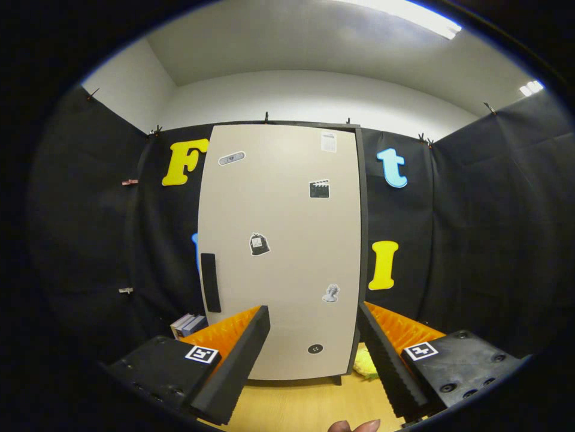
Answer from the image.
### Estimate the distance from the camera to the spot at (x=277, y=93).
1138 millimetres

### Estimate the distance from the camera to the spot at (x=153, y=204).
885 millimetres

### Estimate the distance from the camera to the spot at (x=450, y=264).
780 millimetres

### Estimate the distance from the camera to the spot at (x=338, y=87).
1169 millimetres

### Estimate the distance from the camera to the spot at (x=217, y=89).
1130 millimetres

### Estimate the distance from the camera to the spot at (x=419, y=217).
980 millimetres

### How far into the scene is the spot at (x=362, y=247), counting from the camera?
379 millimetres

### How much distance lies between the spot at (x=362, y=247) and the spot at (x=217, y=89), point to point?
1624 millimetres

